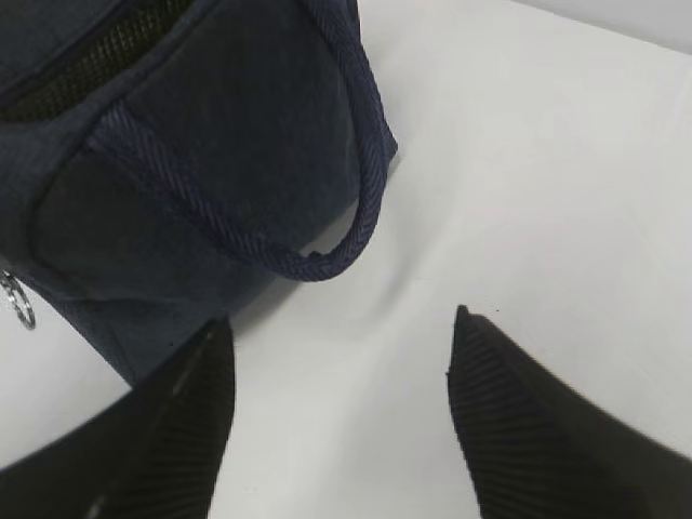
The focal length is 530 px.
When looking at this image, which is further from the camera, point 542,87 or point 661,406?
point 542,87

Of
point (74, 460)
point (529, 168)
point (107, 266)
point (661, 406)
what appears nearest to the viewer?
point (74, 460)

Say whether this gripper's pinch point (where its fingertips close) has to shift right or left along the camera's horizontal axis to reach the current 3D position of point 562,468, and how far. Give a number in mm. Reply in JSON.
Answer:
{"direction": "right", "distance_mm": 28}

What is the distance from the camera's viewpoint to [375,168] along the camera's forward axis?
0.744ft

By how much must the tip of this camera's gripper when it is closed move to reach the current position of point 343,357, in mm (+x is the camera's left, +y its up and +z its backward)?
(2, -44, -191)

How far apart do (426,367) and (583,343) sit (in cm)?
9.4

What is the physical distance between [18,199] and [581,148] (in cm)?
37.1

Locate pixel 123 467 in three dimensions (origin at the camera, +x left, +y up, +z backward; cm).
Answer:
(2.8, -2.8, -6.6)

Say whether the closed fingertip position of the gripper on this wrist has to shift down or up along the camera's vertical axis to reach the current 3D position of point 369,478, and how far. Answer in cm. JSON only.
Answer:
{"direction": "down", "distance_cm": 9.7}

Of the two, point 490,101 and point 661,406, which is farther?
point 490,101

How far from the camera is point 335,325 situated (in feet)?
1.063

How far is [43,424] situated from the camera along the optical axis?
0.955 ft

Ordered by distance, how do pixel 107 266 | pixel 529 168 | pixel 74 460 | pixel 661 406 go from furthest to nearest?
pixel 529 168
pixel 661 406
pixel 107 266
pixel 74 460

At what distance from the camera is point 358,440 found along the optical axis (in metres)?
0.285

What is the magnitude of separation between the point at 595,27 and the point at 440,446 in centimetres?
40.7

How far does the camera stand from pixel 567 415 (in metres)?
0.079

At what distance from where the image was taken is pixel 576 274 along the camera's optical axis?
13.46 inches

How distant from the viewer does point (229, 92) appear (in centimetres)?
21.1

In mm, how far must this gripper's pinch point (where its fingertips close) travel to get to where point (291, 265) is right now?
87

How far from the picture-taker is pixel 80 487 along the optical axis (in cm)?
6.2

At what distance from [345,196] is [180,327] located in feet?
0.411

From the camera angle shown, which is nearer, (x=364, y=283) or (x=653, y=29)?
(x=364, y=283)

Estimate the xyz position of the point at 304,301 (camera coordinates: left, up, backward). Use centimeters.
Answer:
(2.8, -3.9, -33.5)

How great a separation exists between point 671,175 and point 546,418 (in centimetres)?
37.8

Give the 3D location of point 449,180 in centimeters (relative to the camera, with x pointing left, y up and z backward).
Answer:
(-7.4, 4.4, -39.0)

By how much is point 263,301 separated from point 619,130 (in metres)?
0.302

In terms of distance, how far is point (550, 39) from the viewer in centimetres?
48.3
